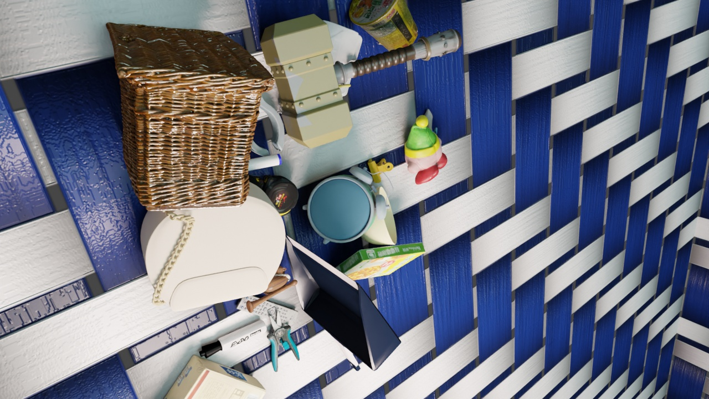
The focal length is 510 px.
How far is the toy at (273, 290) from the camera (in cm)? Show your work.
Edge pixels: (247, 310), (295, 279)
Actual size across the line of sight ≈ 10.3 cm
Size in pixels = √((295 - 247)² + (310 - 279)²) = 57 px
Distance from the camera = focal length · actual size / size in pixels = 510 · 10.3 / 57 = 92.2 cm
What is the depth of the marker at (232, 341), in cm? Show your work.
Edge pixels: (199, 354), (265, 325)
Actual size across the line of sight ≈ 13.1 cm
Size in pixels = √((265 - 199)² + (354 - 325)²) = 72 px
Distance from the camera = focal length · actual size / size in pixels = 510 · 13.1 / 72 = 92.8 cm
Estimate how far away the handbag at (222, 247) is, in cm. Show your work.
Edge pixels: (144, 262), (285, 230)
Actual size across the line of sight ≈ 22.4 cm
Size in pixels = √((285 - 144)² + (262 - 230)²) = 145 px
Distance from the camera = focal length · actual size / size in pixels = 510 · 22.4 / 145 = 78.8 cm
